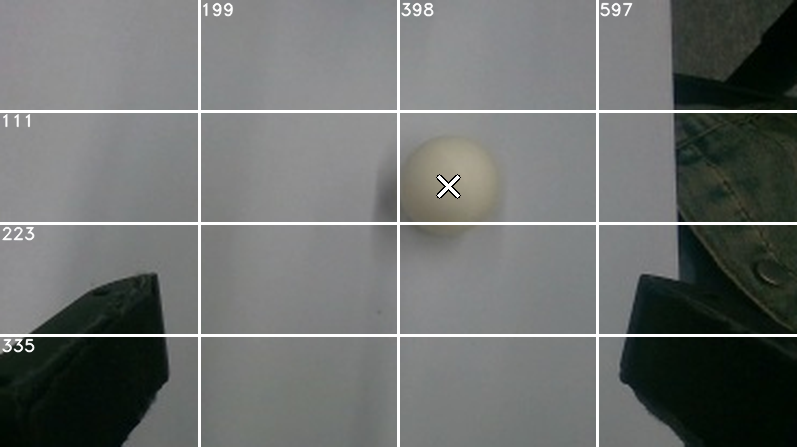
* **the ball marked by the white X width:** 4.0 cm
